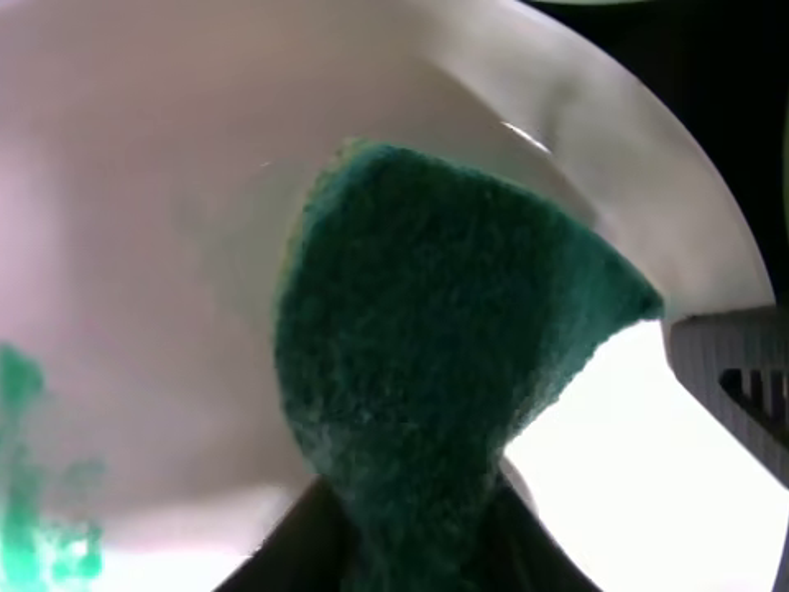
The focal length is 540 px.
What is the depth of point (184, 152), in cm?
8.5
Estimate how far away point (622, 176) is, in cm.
9.7
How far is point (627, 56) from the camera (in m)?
0.104
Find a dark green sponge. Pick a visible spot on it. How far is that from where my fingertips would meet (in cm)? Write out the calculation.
Where the fingertips would meet: at (406, 485), depth ~ 9.5 cm
Dark green sponge: at (457, 296), depth ~ 7.5 cm
Ahead = object depth - fingertip depth = 7.5 - 9.5 = -2.0 cm
Right of the fingertips ~ 0.7 cm
Down from the fingertips ~ -3.4 cm
Total distance = sqrt(ahead**2 + right**2 + down**2) = sqrt((-2.0)**2 + 0.7**2 + (-3.4)**2) = 4.0 cm
